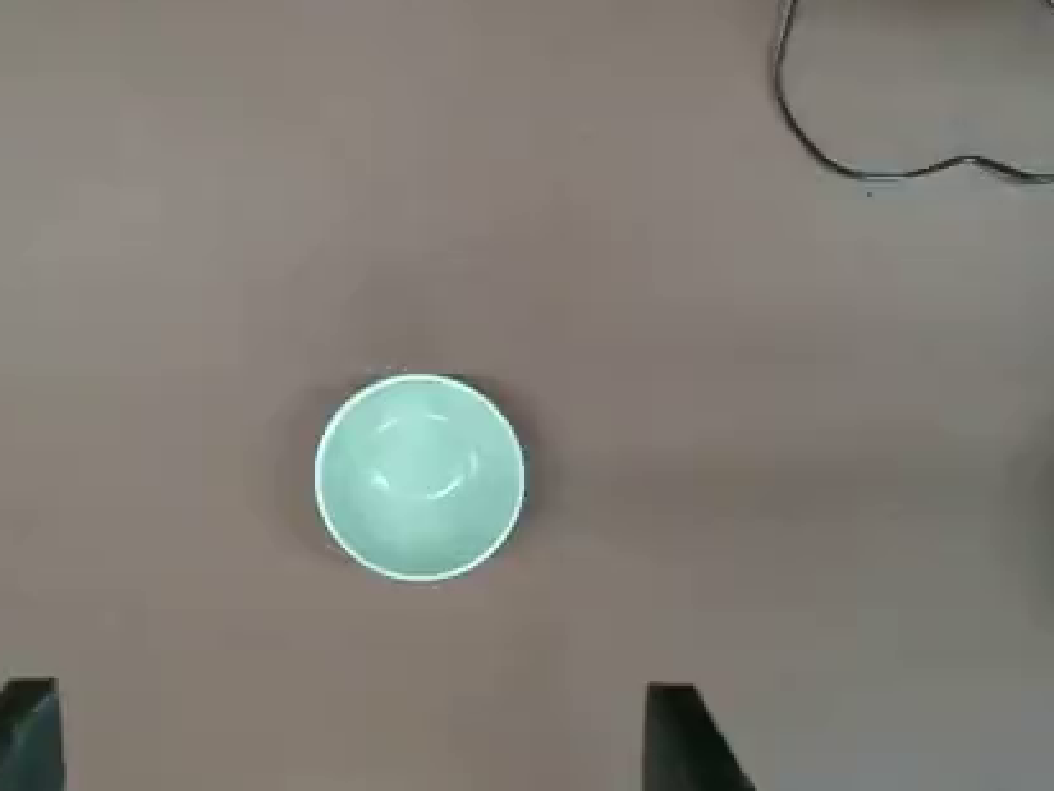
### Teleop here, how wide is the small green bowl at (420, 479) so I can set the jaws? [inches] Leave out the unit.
4.9

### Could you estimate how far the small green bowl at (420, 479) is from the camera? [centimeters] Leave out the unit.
61.3

